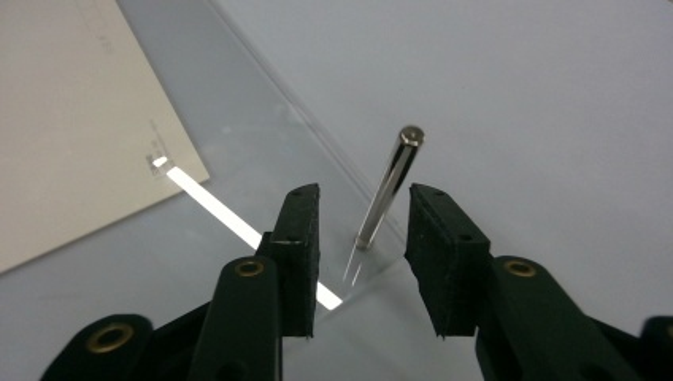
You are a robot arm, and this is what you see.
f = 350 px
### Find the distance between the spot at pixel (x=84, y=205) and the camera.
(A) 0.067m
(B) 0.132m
(B) 0.132m

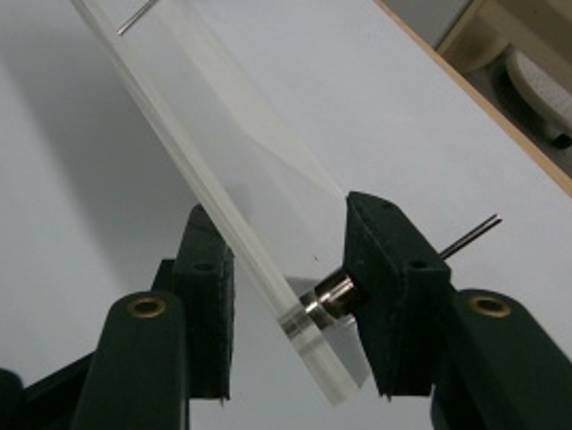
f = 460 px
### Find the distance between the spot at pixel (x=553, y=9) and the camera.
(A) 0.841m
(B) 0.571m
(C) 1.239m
(C) 1.239m

